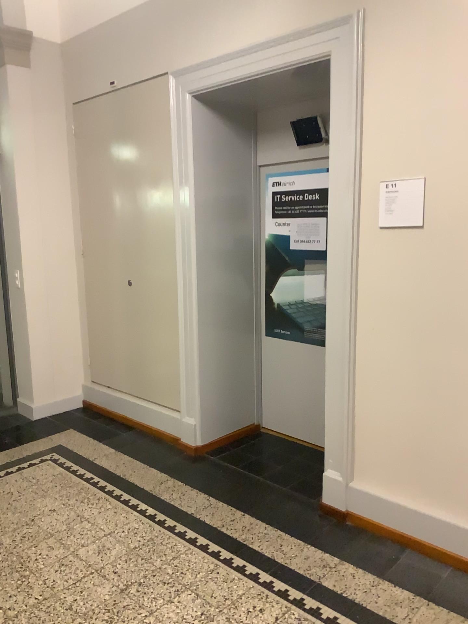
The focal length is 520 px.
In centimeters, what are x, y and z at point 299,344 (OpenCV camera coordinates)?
(47, 27, 365)

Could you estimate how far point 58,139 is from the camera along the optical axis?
416 centimetres

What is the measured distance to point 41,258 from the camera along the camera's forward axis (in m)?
4.19

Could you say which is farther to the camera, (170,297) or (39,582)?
(170,297)

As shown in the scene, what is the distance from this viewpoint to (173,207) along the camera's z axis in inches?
135

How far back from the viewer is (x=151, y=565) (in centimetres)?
238

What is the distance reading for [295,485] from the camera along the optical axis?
310 cm

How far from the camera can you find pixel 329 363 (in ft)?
8.90

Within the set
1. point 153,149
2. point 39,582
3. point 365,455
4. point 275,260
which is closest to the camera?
point 39,582

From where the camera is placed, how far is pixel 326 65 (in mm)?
2777

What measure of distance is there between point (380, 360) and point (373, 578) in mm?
968

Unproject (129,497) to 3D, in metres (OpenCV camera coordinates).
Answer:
(-0.59, 1.10, 2.96)

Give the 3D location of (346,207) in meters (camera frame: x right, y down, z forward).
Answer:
(0.55, -0.47, 2.51)

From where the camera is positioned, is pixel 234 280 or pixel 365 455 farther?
pixel 234 280

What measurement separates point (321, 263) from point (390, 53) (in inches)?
55.5

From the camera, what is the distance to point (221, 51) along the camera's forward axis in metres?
2.99

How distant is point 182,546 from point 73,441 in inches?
61.3

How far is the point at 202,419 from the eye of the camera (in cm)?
357

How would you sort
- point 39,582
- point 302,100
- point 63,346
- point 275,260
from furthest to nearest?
point 63,346, point 275,260, point 302,100, point 39,582

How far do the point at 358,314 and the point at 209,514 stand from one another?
4.37ft

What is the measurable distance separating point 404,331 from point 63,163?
122 inches

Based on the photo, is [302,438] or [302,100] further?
[302,438]

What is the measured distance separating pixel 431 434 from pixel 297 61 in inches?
76.8
